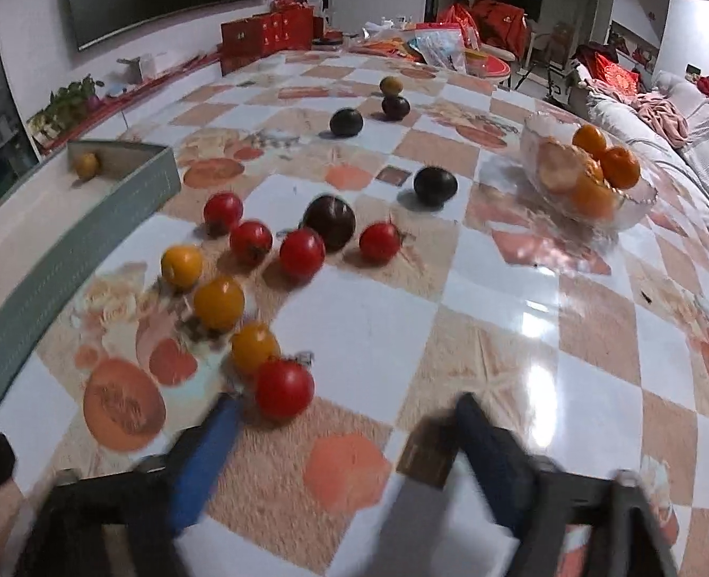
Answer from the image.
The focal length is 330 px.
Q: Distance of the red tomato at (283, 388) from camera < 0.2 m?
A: Yep
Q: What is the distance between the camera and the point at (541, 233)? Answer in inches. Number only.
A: 7.4
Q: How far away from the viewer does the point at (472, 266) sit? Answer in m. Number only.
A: 0.164
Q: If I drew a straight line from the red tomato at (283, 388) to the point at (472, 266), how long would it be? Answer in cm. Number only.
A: 11.4
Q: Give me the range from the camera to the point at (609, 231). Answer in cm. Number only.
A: 19.0
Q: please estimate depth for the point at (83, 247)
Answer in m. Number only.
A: 0.140
